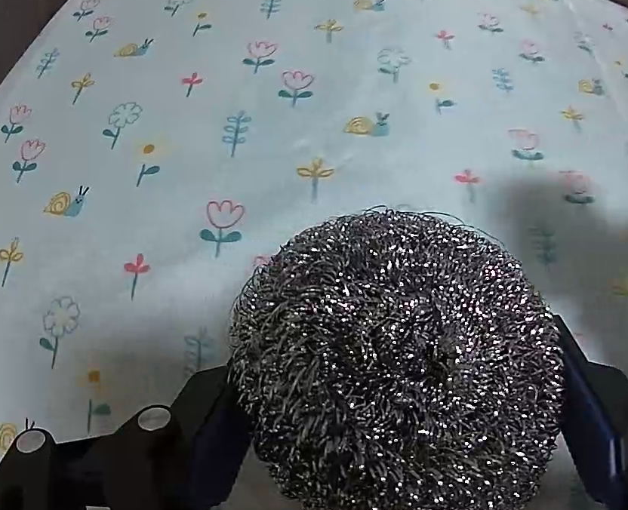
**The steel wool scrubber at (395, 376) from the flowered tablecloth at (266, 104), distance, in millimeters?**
151 mm

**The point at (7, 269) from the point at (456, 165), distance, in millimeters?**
193 mm

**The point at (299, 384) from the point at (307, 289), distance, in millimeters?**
18 mm

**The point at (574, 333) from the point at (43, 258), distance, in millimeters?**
206 mm

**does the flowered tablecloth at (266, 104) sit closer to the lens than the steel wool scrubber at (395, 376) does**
no

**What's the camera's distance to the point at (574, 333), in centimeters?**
15 cm

